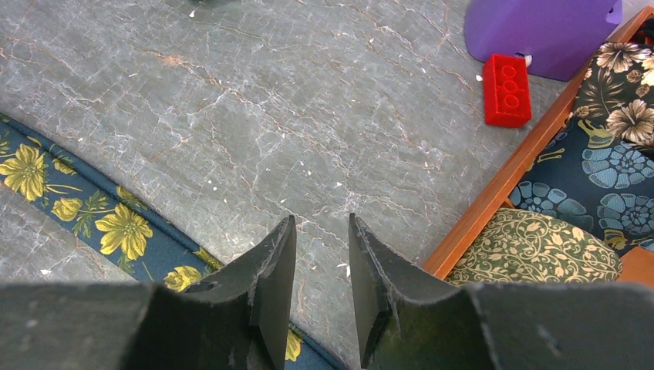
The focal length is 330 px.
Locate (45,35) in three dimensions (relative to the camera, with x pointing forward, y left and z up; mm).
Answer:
(307, 260, 140)

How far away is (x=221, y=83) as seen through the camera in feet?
0.99

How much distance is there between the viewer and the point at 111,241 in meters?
0.23

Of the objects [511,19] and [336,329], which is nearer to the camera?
[336,329]

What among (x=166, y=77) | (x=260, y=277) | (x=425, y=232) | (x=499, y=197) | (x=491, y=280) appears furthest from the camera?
(x=166, y=77)

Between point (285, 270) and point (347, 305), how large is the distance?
149 mm

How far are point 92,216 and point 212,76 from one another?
0.15 metres

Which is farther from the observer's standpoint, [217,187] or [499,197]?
[217,187]

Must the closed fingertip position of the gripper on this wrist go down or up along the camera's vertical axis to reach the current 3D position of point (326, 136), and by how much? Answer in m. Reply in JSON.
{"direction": "up", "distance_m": 0.060}

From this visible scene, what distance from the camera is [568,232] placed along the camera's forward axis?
190mm

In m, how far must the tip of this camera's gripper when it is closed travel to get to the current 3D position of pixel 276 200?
0.13

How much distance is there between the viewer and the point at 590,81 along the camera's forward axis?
0.800 ft

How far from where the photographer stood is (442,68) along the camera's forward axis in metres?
0.32

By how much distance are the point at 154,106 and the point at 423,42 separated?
0.859ft

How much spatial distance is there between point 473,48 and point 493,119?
0.08 meters

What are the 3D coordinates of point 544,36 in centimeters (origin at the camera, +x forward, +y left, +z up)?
(28.8, -19.2, 13.1)

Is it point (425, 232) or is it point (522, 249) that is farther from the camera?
point (425, 232)

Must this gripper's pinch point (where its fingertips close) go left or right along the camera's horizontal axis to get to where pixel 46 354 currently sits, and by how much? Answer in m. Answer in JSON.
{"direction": "left", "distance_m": 0.024}

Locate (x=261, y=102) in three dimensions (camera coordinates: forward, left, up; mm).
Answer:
(298, 57, 75)

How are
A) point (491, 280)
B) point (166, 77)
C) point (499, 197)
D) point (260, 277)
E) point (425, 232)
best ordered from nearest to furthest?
1. point (260, 277)
2. point (491, 280)
3. point (499, 197)
4. point (425, 232)
5. point (166, 77)

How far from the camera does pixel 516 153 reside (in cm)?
29.0

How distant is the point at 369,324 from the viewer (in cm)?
8.7

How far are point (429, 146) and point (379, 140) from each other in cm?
4.5

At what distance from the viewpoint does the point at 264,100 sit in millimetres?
299

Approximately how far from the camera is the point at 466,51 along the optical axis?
333 millimetres

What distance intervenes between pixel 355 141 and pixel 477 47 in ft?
0.51

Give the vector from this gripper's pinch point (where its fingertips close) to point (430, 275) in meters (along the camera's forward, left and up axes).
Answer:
(-0.065, -0.028, -0.006)
